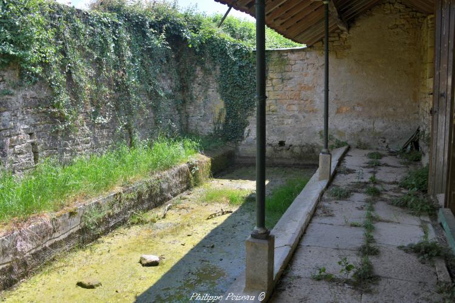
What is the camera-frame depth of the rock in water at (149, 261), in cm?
444.1
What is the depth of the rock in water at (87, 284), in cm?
396.0
